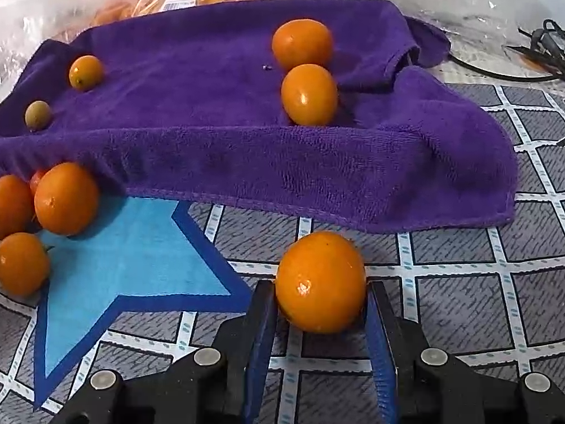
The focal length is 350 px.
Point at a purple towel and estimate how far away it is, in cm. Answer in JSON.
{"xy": [193, 115], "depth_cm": 20.5}
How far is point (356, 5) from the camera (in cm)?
26.2
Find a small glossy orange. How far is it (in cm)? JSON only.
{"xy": [302, 41], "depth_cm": 21.0}
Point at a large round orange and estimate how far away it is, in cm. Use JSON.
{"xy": [321, 281], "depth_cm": 10.5}
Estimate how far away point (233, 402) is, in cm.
6.6
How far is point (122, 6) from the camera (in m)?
0.352
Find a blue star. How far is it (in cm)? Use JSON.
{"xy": [142, 255], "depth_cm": 14.3}
